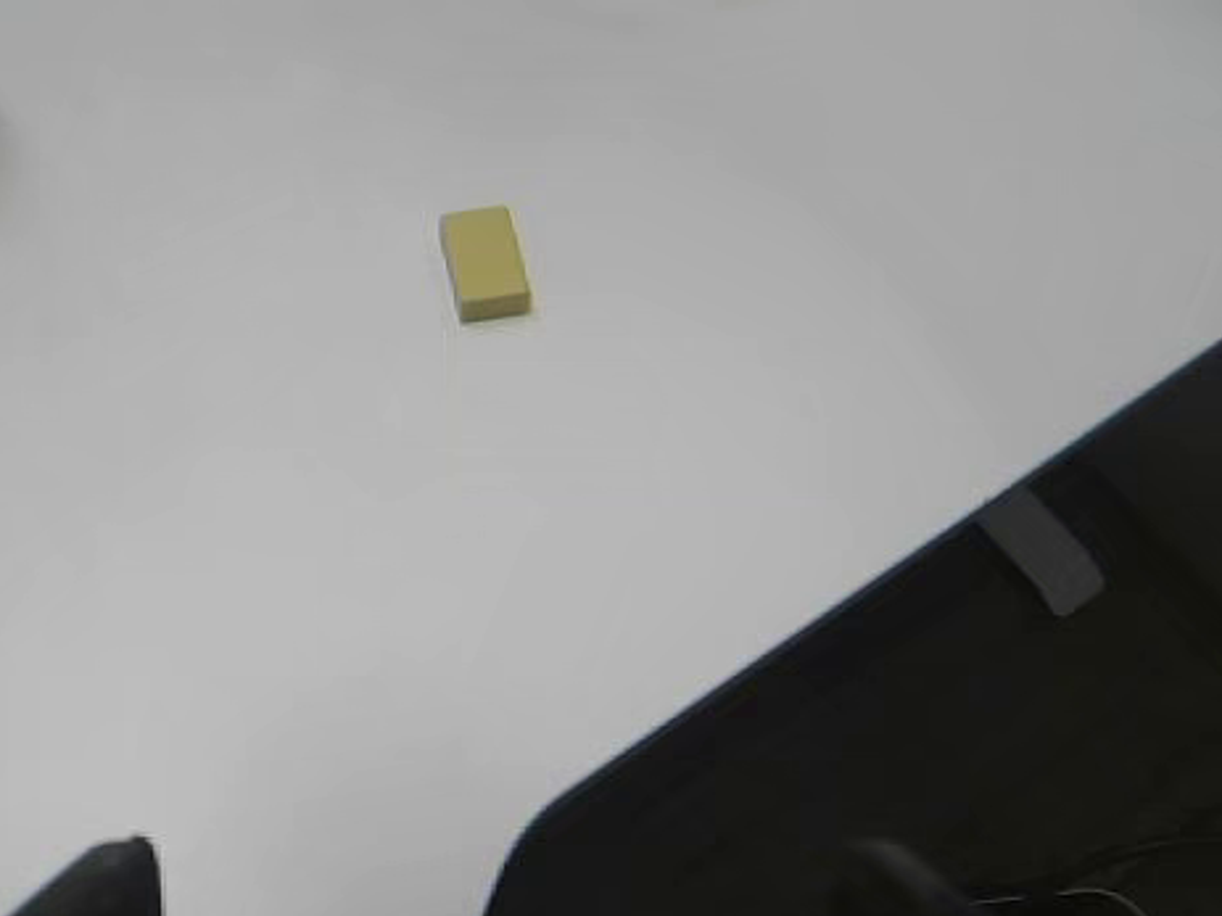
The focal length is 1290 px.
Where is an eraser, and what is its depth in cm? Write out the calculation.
Position in the image: (489, 267)
Edge pixels: (474, 210), (497, 321)
Size in pixels = √((497 - 474)² + (321 - 210)²) = 113 px
Real size ≈ 3.4 cm
Distance from the camera = focal length × real size / size in pixels = 1290 × 3.4 / 113 = 38.8 cm
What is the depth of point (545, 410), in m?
0.37
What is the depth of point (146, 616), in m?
0.34
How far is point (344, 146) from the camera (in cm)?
40.8
